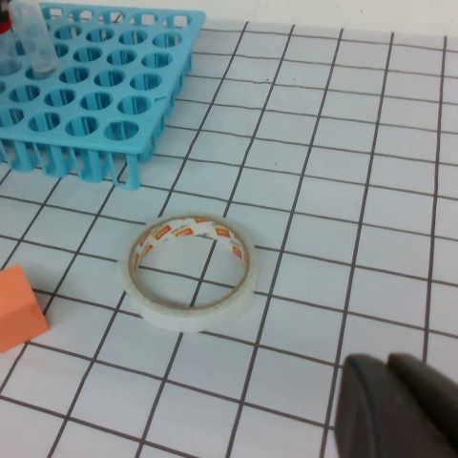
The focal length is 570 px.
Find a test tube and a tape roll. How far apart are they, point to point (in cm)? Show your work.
Test tube: pixel (31, 29), depth ≈ 48.9 cm
Tape roll: pixel (173, 317), depth ≈ 37.0 cm
Gap across the image ≈ 25.4 cm
Depth gap = 48.9 − 37.0 = 11.9 cm
Distance = √(gap across the image² + depth gap²) = √(25.4² + 11.9²) = 28.0 cm
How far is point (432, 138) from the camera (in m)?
0.48
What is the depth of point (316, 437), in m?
0.33
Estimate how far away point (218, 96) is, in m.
0.54
